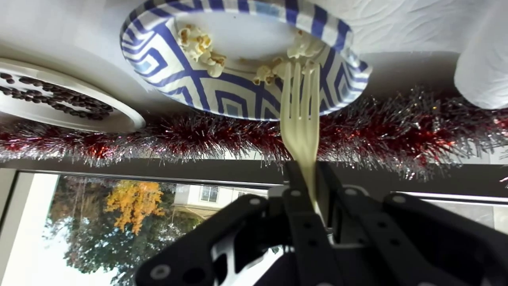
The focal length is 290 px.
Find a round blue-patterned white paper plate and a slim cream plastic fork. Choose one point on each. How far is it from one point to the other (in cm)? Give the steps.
Round blue-patterned white paper plate: at (251, 27), depth ~ 18.5 cm
Slim cream plastic fork: at (299, 120), depth ~ 17.3 cm
Difference across the image ~ 6.7 cm
Depth difference = 18.5 - 17.3 = 1.2 cm
Straight-line distance = sqrt(difference across the image**2 + depth difference**2) = sqrt(6.7**2 + 1.2**2) = 6.8 cm
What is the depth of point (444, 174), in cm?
40.9
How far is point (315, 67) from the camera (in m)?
0.187
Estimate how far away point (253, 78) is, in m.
0.227
